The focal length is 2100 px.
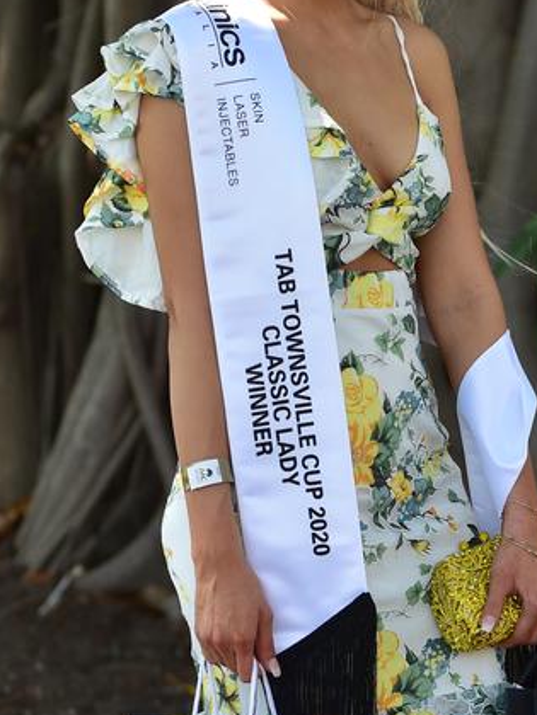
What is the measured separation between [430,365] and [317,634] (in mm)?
2050

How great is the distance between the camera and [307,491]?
200 cm

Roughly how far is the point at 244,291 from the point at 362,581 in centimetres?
30

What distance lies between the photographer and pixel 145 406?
14.2 feet

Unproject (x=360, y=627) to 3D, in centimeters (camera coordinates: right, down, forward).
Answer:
(9, 26, 200)

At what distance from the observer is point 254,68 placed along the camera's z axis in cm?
201

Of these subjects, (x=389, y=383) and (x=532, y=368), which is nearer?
(x=389, y=383)

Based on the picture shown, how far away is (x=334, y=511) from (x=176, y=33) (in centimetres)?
48

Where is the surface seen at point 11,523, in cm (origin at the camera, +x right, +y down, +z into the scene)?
(-58, 37, 476)

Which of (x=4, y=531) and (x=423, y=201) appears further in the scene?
(x=4, y=531)

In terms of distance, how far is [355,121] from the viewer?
211 centimetres

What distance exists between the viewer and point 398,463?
82.6 inches

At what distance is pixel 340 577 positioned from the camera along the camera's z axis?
200 centimetres

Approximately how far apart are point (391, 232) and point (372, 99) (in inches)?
5.5

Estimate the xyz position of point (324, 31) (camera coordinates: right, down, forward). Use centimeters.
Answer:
(6, -33, 214)

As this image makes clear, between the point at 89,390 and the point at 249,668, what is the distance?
8.44ft

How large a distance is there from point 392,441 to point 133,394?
7.86 ft

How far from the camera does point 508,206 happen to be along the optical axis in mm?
4249

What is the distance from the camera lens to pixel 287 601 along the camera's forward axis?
6.57 ft

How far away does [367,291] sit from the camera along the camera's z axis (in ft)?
6.91
